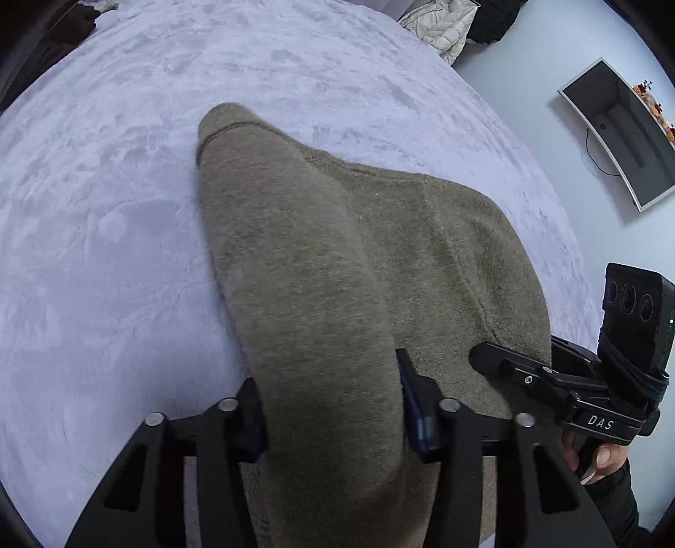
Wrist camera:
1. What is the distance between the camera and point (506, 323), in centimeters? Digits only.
16.9
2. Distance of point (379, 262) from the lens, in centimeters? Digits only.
16.0
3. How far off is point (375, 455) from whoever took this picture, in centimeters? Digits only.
8.1
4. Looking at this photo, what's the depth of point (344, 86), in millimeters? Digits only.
228
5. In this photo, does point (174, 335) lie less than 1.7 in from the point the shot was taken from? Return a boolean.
false
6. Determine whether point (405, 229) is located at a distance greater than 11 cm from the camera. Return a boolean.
true
